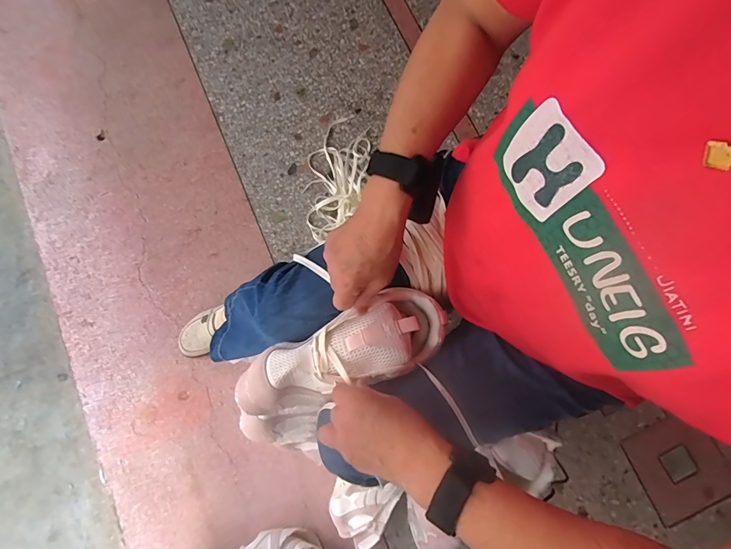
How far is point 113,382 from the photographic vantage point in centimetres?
93.5

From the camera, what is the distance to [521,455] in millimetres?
605

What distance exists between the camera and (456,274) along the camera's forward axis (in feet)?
1.530

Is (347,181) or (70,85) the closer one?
(347,181)

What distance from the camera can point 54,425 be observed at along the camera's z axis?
3.119ft

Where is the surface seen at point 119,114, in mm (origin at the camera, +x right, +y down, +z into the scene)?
(-677, -441, 1118)

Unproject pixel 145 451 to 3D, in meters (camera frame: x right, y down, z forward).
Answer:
(-0.484, 0.390, 0.896)

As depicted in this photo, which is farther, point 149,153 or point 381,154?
point 149,153

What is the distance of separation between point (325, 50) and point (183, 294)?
30.20 inches

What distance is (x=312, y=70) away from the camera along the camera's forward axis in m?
1.120

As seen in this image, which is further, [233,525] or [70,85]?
[70,85]

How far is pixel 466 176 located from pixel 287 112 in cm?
81.9

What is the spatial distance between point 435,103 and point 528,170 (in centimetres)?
14.0

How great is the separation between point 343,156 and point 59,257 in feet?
2.478

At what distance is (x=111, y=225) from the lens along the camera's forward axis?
102.5 cm

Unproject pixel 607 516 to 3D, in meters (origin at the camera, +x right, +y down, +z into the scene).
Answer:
(0.518, 0.519, 0.873)

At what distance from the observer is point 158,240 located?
99.8cm

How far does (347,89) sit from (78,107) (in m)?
0.742

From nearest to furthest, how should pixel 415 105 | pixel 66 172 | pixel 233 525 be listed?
1. pixel 415 105
2. pixel 233 525
3. pixel 66 172

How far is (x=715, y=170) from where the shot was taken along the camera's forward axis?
180 millimetres

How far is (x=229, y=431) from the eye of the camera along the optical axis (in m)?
0.894

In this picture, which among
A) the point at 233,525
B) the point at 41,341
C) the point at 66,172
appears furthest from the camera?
the point at 66,172

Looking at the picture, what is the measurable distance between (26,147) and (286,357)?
46.21 inches
